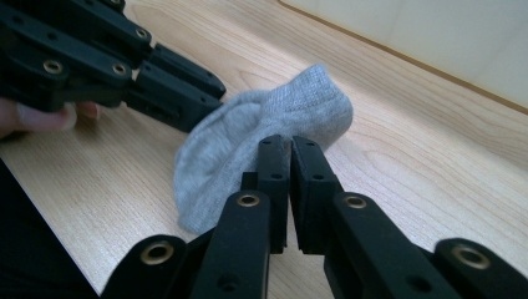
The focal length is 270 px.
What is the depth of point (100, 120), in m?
0.168
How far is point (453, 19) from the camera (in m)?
0.145
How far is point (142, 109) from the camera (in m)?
0.128
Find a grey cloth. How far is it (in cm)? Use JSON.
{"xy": [305, 109], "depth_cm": 9.1}
